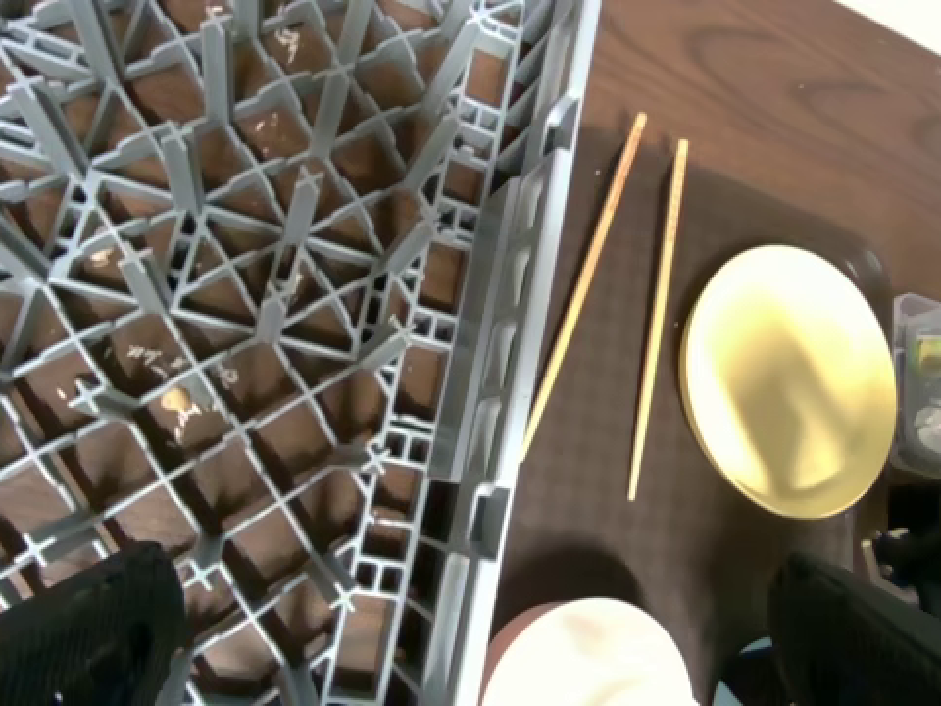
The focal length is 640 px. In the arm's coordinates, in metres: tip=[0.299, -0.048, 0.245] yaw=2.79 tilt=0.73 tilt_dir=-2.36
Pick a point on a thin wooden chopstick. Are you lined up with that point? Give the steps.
Thin wooden chopstick: pixel (640, 118)
Going straight down, the gripper lands at: (294, 507)
Offset right in the picture ≈ 0.213 m
Offset up in the picture ≈ 0.259 m
Picture right, in the arm's axes = (cos(yaw), sin(yaw)) = (cos(2.79), sin(2.79)) = (-0.939, 0.344)
Picture up, in the arm's axes = (-sin(yaw), cos(yaw)) = (-0.344, -0.939)
Move = offset right * picture right + offset up * picture up = 0.213 * (-0.939, 0.344) + 0.259 * (-0.344, -0.939) = (-0.289, -0.170) m
Goal = tip + move = (0.299, -0.048) + (-0.289, -0.170) = (0.010, -0.218) m
Length of the move = sqrt((-0.289)^2 + (-0.170)^2) = 0.335 m
Lined up (within 0.02 m)? 0.335 >= 0.02, so no
